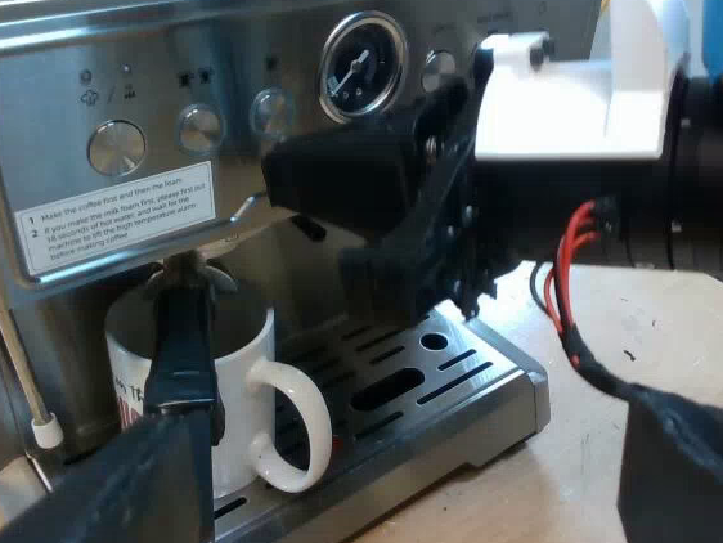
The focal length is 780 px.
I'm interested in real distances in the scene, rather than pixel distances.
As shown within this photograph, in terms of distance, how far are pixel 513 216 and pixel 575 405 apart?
0.367 m

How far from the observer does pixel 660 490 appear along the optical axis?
10.4 cm

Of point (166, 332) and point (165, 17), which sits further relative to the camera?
point (166, 332)

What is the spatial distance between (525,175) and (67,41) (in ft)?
0.460

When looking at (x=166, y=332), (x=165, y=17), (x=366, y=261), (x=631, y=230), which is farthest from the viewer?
(x=166, y=332)

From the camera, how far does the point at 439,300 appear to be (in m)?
0.216

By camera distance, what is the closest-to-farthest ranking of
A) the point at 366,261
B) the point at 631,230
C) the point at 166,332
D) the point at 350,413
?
the point at 366,261, the point at 631,230, the point at 166,332, the point at 350,413

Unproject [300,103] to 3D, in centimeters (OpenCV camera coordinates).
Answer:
(-2.3, -6.4, 30.1)

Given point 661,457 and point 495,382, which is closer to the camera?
point 661,457

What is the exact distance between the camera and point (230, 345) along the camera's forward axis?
14.68 inches

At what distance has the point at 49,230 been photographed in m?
0.260

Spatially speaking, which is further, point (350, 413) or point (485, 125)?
point (350, 413)

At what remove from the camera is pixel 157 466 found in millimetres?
102

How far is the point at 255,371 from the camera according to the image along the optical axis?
373 millimetres

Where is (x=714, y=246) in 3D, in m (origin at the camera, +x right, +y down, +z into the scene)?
(0.098, -0.007, 0.216)

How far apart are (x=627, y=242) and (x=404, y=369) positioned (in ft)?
0.957

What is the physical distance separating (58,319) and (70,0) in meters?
0.200

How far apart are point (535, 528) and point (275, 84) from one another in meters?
0.322

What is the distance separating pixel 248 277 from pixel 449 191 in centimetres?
26.5

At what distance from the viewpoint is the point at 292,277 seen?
1.613 feet

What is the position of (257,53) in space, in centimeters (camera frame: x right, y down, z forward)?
(-3.6, -7.7, 27.9)

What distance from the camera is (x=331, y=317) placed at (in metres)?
0.534

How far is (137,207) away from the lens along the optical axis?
277mm
